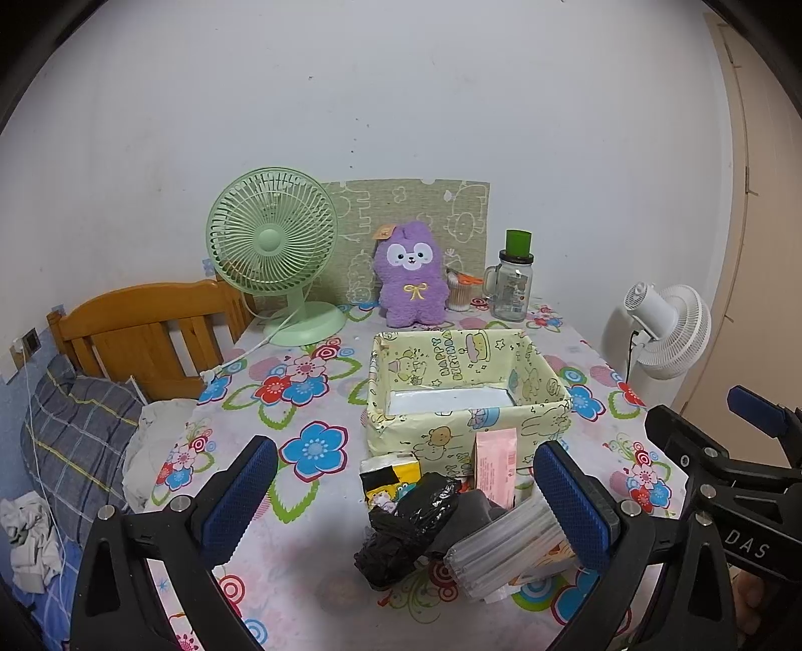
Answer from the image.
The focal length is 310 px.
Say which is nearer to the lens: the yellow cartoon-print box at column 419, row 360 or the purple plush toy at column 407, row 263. The yellow cartoon-print box.
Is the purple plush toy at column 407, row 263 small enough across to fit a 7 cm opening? No.
